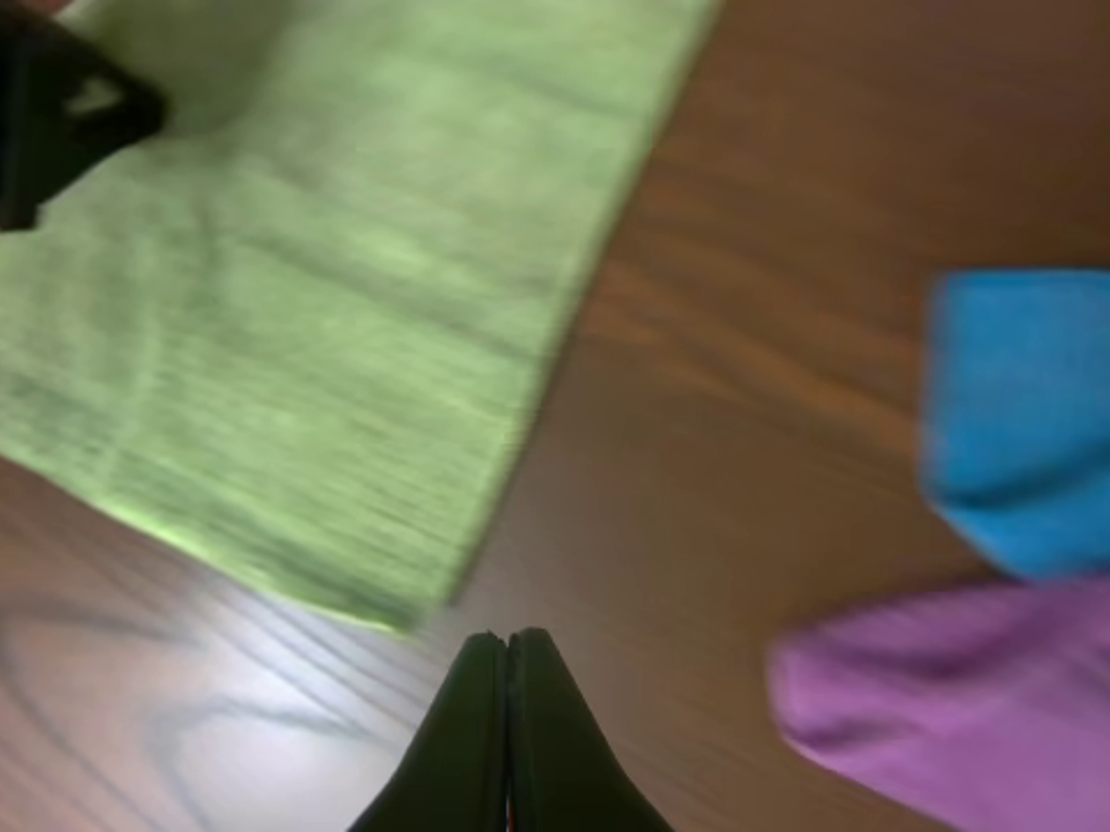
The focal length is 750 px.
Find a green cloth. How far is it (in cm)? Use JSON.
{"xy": [250, 350], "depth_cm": 31.7}
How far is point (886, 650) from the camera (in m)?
0.25
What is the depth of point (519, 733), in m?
0.07
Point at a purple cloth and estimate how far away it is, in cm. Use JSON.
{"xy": [1030, 706], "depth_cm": 21.9}
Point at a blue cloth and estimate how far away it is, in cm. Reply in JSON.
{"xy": [1088, 373], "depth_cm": 25.0}
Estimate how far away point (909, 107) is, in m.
0.28
